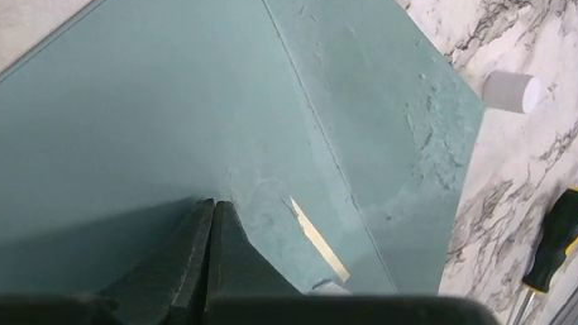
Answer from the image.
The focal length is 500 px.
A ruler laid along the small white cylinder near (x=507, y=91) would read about one inch.
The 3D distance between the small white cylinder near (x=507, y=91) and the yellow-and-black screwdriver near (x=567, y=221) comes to seven inches.
